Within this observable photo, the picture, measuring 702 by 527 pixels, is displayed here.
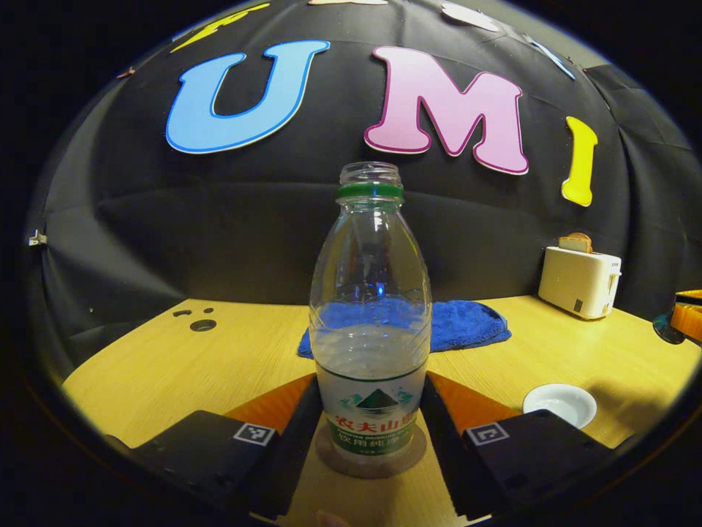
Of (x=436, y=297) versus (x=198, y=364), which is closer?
(x=198, y=364)

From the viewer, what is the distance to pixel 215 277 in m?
0.430

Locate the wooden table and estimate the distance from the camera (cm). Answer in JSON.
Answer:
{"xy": [190, 372], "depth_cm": 22.8}

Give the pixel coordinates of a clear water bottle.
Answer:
[371,351]

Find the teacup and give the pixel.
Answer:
(559, 405)

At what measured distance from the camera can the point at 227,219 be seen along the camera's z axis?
1.211ft

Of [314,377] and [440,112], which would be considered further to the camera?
[440,112]

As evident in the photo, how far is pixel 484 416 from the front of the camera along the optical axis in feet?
0.238

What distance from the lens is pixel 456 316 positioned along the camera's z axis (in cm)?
37.0

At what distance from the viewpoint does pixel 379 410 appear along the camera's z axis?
0.310 feet

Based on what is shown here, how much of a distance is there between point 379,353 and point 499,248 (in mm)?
441

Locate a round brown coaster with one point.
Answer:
(371, 462)

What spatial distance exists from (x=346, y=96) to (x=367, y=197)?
1.129 ft

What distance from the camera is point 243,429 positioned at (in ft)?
0.213

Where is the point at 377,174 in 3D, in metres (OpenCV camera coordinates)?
(0.011, -0.043, 0.093)

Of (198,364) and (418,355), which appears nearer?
(418,355)

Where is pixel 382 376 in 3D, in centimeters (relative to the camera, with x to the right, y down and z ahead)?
(1.3, 5.7, 9.2)

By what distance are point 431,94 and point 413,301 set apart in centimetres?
42.4

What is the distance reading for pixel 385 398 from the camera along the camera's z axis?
93 millimetres

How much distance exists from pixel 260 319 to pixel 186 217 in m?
0.266

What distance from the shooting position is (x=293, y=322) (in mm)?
408
